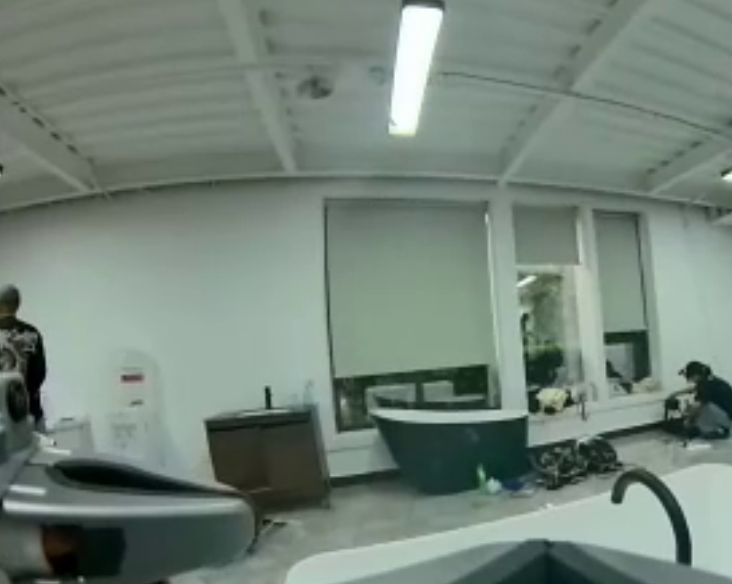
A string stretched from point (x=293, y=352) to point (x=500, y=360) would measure 176 centimeters.
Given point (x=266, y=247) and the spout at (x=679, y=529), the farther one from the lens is point (x=266, y=247).
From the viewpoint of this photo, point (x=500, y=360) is 343 centimeters away.
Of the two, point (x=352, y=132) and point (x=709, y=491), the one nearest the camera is point (x=709, y=491).
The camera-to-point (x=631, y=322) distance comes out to 350 centimeters.
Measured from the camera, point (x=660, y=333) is 330 centimeters away.
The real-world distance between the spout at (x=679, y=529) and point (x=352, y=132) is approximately 328 centimeters.
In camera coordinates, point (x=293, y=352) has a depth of 353 centimeters.
